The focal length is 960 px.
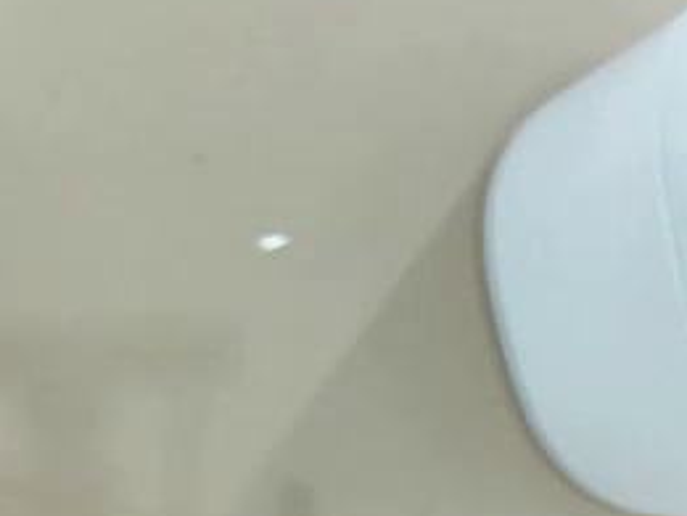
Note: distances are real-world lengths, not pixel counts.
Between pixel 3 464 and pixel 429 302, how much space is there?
122 millimetres

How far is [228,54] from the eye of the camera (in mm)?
261

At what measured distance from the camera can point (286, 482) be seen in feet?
0.807

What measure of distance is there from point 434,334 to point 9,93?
0.132m

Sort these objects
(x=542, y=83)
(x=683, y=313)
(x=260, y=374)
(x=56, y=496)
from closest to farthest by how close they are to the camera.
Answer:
(x=683, y=313) → (x=56, y=496) → (x=260, y=374) → (x=542, y=83)

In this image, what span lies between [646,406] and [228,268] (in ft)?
0.365

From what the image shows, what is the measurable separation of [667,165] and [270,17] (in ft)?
0.406

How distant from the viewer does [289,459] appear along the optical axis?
0.247 m

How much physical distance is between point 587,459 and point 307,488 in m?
0.076

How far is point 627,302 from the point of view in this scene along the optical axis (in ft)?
0.691

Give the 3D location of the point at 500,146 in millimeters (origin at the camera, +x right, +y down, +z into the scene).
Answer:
(46, -33, 280)

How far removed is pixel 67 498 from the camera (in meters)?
0.229

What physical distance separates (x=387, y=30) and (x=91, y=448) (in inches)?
5.67

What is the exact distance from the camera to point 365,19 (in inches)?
10.81

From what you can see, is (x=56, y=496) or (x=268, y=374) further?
(x=268, y=374)

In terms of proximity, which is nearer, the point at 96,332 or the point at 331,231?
the point at 96,332

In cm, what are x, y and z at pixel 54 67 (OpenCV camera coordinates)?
(-7.6, -5.2, 24.6)

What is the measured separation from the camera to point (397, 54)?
10.85 inches

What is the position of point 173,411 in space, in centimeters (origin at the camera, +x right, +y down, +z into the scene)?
(-4.3, 3.9, 24.1)

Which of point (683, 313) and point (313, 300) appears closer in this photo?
point (683, 313)

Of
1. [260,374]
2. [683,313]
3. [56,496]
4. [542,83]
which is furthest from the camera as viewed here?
[542,83]

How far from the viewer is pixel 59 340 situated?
9.27 inches

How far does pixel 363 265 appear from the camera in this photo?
262 millimetres
